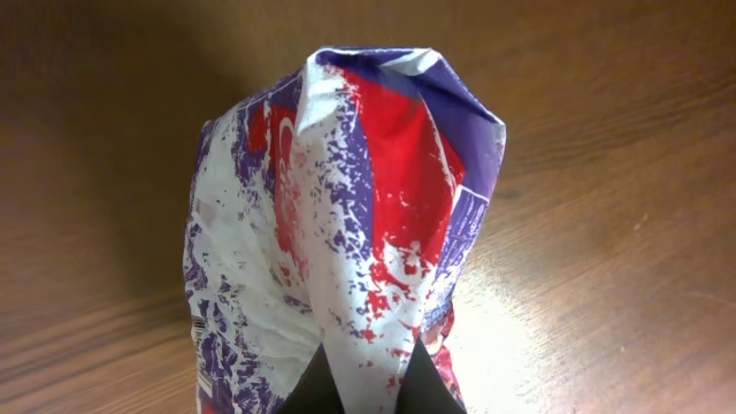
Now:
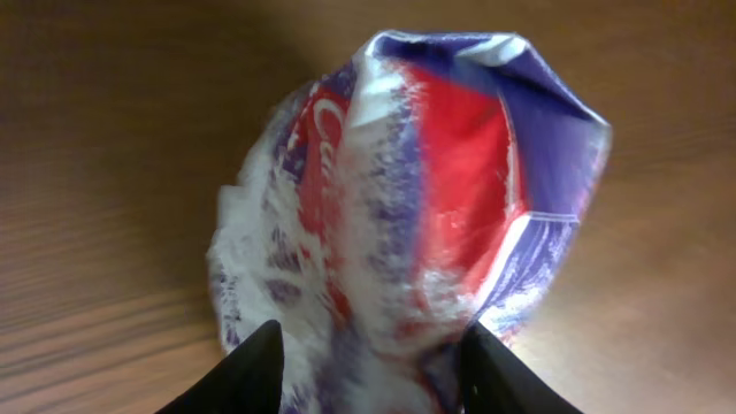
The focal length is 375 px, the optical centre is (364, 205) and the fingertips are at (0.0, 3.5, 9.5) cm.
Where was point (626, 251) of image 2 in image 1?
[564, 232]
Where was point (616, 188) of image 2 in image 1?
[550, 174]
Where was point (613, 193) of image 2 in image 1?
[547, 180]
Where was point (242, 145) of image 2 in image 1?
[191, 160]
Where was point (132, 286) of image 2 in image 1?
[103, 297]
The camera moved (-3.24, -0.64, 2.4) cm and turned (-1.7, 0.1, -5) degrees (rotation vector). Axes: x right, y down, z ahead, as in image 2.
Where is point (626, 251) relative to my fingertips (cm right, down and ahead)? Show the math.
Match in image 1: (564, 232)
Lens distortion: small
Without the rotation = (564, 232) rotated by (1.7, -0.1, 5) degrees = (560, 238)
Disparity in x = 560 - 626 = -66 px
Pixels from centre = 560 - 364 = 196 px
Depth = (focal length × move right - pixels from centre × move ahead) / disparity = (375 × (-3.24) - 196 × 2.4) / (-66) = (-1215 - 470.4) / (-66) = -1685.4 / (-66) = 25.5 cm
Right of the camera ≈ 18.0 cm
Down from the camera ≈ 3.2 cm
From the fingertips = (right, down, depth) - fingertips = (18.0, 3.2, 25.5) - (0.0, 3.5, 9.5) = (18.0, -0.3, 16.0) cm
Is that point where the fingertips would close? no
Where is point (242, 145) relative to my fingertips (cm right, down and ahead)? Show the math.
Match in image 1: (191, 160)
Lens distortion: small
Without the rotation = (191, 160) rotated by (1.7, -0.1, 5) degrees = (194, 134)
Disparity in x = 194 - 242 = -48 px
Pixels from centre = 194 - 364 = -170 px
Depth = (focal length × move right - pixels from centre × move ahead) / disparity = (375 × (-3.24) - (-170) × 2.4) / (-48) = (-1215 - (-408)) / (-48) = -807 / (-48) = 16.8 cm
Right of the camera = (x - centre x) × depth / focal length = (242 - 364) × 16.8 / 375 = -5.5 cm
Down from the camera = (y - centre y) × depth / focal length = (145 - 205) × 16.8 / 375 = -2.7 cm
From the fingertips = (right, down, depth) - fingertips = (-5.5, -2.7, 16.8) - (0.0, 3.5, 9.5) = (-5.5, -6.2, 7.3) cm
Is that point where the fingertips would close? no
